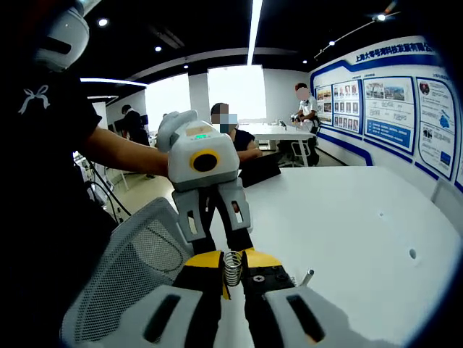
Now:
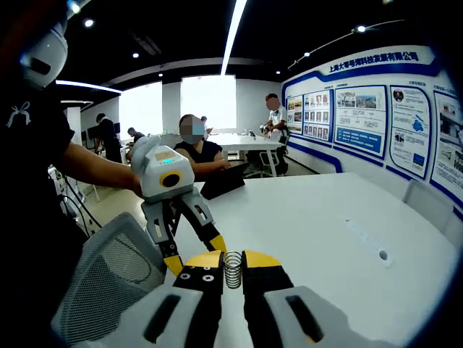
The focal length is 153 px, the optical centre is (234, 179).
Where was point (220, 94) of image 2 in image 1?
[248, 84]
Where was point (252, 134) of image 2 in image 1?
[282, 124]
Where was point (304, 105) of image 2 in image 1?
[333, 95]
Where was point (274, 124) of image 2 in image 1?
[305, 114]
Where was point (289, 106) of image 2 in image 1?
[318, 96]
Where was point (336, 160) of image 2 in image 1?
[367, 153]
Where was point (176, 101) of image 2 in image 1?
[203, 91]
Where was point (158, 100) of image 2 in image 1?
[185, 91]
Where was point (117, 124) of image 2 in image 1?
[144, 116]
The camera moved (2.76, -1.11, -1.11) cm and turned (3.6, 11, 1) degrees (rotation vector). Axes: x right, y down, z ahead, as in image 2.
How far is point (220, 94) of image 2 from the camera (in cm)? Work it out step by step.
Match in image 1: (248, 84)
Lens distortion: too large to triangulate
Estimated depth ≈ 407.5 cm
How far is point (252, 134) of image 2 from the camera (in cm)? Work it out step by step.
Match in image 1: (282, 124)
Lens distortion: too large to triangulate
Estimated depth ≈ 332.4 cm
